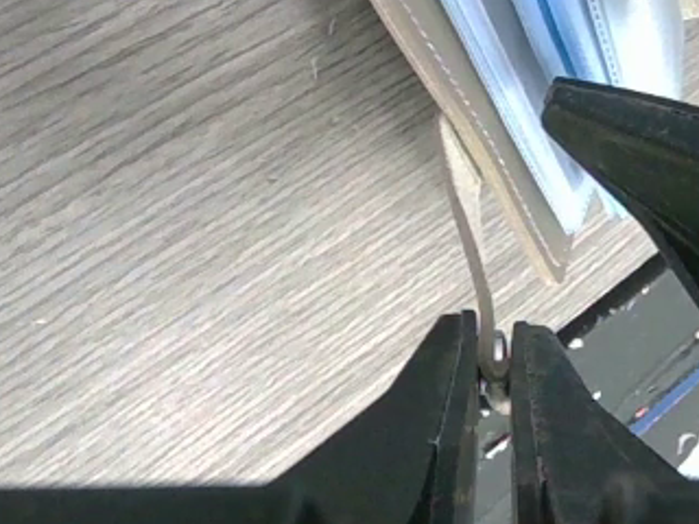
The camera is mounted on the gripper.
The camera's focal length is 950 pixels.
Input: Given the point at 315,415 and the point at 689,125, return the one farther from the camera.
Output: The point at 315,415.
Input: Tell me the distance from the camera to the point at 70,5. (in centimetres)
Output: About 16.4 centimetres.
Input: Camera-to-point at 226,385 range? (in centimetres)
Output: About 22.0 centimetres.
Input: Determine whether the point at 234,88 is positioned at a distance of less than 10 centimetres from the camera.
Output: No.
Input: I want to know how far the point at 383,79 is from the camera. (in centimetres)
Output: About 20.4 centimetres.
